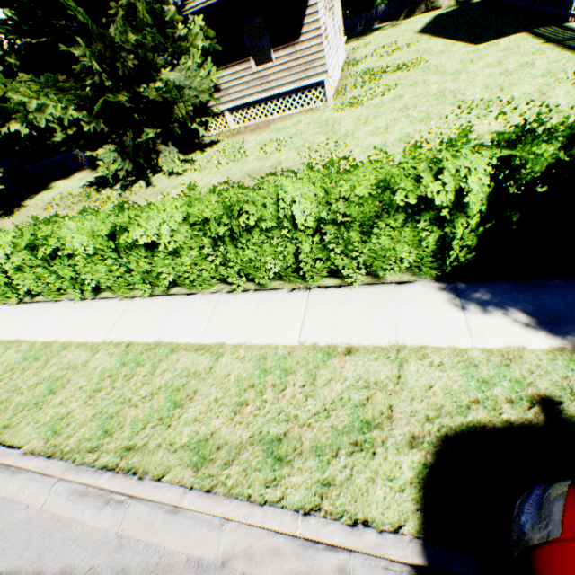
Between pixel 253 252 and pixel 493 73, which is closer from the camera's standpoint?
pixel 253 252

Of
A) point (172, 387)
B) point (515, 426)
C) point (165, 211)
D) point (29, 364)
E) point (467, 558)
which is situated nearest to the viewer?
point (467, 558)

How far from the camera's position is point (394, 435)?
309 cm

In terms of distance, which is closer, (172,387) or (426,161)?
(426,161)

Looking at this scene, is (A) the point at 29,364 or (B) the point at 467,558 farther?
(A) the point at 29,364

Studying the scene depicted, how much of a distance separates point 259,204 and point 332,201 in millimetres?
1075

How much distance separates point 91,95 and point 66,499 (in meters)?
11.5

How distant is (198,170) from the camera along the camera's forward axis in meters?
11.6

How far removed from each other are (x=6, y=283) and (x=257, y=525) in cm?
894

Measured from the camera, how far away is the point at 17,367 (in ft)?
18.9

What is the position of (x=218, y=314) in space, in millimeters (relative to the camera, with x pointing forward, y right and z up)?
(5207, -1245, -480)

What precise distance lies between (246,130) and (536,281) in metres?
13.4

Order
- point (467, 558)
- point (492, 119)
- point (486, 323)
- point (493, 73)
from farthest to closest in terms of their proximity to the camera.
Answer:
1. point (493, 73)
2. point (492, 119)
3. point (486, 323)
4. point (467, 558)

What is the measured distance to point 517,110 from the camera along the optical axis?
755 cm

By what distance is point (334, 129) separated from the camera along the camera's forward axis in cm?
1043

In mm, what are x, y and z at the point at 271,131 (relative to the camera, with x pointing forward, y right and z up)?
(12469, -682, 6760)

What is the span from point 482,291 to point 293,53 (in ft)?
41.8

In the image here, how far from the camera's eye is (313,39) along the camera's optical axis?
11.4 meters

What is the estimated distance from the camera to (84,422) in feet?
14.3

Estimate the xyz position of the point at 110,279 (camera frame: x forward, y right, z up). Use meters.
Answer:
(6.08, -3.73, 0.16)

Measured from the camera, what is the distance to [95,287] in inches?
288

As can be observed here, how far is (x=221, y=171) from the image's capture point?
35.3ft

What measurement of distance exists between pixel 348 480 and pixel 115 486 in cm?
285
